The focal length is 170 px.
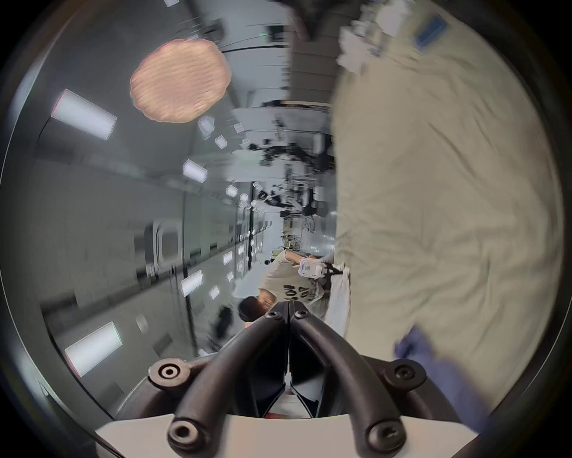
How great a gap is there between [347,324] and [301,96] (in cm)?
154.4

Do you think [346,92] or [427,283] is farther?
[346,92]

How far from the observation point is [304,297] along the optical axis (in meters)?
1.389

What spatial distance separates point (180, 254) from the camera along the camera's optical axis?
346.8 cm

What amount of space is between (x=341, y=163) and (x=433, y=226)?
0.765 meters

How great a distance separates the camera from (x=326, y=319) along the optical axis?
1.090 meters

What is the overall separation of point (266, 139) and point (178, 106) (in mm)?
1674

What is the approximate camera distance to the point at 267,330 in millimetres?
75

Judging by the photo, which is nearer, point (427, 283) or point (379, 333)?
point (427, 283)

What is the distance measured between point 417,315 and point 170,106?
6.550 feet

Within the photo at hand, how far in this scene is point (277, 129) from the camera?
8.420ft

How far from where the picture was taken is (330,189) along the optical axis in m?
3.002

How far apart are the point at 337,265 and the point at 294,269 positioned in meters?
0.458

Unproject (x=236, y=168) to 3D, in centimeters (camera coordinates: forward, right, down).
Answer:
(593.3, -186.6, -228.1)

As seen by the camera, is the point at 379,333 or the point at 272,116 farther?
the point at 272,116

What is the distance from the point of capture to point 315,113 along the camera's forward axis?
2627mm

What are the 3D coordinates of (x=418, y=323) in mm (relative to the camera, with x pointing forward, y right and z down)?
(290, 326, 231)

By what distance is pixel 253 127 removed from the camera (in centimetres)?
312.0

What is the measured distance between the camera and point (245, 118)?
2.719 meters

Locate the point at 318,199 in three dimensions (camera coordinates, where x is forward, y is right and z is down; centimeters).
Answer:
(365.8, 71.0, -66.8)

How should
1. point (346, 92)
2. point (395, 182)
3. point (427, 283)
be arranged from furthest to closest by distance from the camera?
point (346, 92) > point (395, 182) > point (427, 283)

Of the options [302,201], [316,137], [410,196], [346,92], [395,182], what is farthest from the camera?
[302,201]

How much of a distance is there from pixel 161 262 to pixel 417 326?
3.819 m
